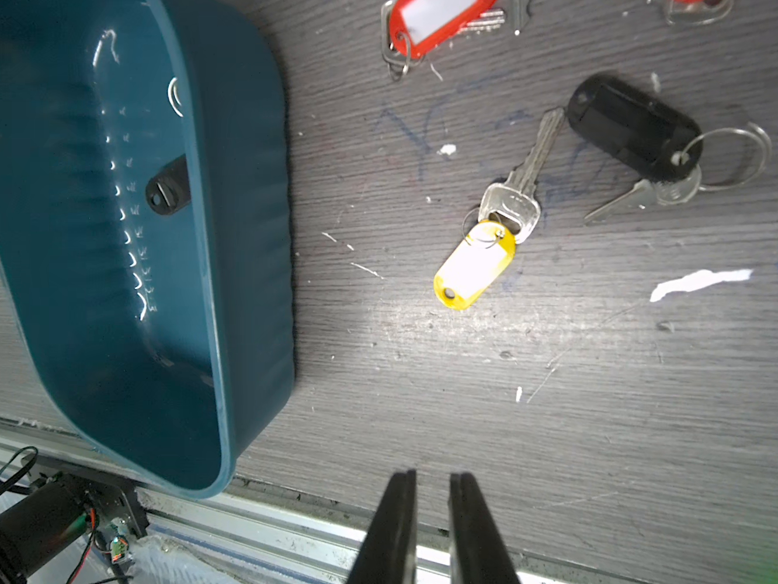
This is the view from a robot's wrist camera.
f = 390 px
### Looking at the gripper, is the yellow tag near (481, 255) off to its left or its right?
That's right.

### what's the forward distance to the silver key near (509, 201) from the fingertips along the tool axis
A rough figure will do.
The silver key near (509, 201) is 10 cm ahead.

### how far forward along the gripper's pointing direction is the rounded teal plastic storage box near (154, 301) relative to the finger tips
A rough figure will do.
The rounded teal plastic storage box near (154, 301): 17 cm.

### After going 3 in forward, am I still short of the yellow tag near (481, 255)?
Yes.

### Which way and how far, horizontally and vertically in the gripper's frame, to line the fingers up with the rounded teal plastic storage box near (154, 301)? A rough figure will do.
Aligning the claw with the rounded teal plastic storage box near (154, 301) in gripper coordinates takes 20 cm to the left and 5 cm down.

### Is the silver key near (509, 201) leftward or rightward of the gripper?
It's right for the silver key near (509, 201).

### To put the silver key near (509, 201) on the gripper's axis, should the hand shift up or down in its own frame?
In the gripper's own frame, pointing straight at the silver key near (509, 201) requires the gripper to move up.

